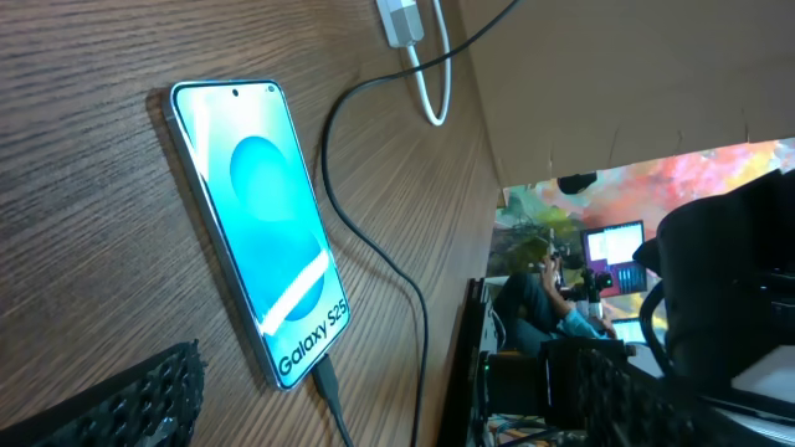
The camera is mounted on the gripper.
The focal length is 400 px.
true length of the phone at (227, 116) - 14.4 cm.
